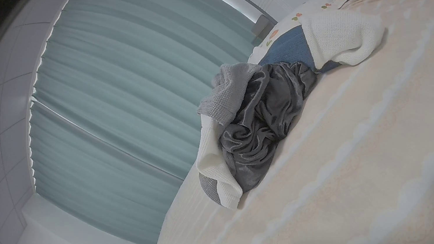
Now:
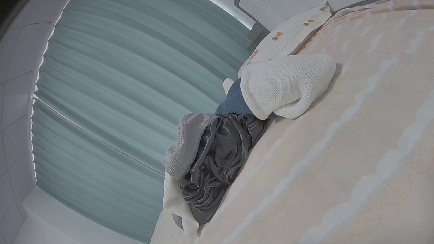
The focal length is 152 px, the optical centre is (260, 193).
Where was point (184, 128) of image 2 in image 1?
[229, 69]
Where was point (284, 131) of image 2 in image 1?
[349, 75]
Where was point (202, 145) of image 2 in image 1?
[253, 88]
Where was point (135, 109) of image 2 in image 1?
[138, 105]
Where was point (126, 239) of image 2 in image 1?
out of view
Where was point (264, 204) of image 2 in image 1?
[363, 130]
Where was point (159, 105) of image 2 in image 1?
[163, 100]
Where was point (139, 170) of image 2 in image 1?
[143, 170]
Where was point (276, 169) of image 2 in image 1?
[360, 100]
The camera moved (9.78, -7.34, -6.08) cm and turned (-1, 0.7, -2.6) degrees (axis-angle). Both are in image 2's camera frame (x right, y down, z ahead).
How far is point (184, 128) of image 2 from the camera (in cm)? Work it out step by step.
Match in image 1: (229, 69)
Lens distortion: too large to triangulate
Depth by eye: about 24.6 cm
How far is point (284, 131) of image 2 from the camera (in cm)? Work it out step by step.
Match in image 1: (349, 75)
Lens distortion: too large to triangulate
Depth by eye: about 22.7 cm
